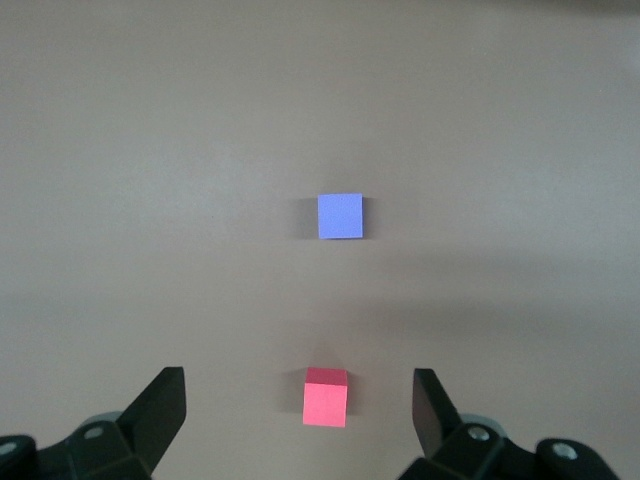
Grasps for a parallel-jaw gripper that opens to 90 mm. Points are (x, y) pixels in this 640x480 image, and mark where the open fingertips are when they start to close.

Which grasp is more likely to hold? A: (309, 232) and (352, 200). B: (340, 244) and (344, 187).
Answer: B

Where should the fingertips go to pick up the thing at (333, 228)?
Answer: [[312, 216], [367, 216]]

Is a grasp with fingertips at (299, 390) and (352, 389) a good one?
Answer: Yes

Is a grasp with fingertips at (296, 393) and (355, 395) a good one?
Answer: Yes

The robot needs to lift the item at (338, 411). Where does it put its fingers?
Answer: [[298, 393], [352, 397]]

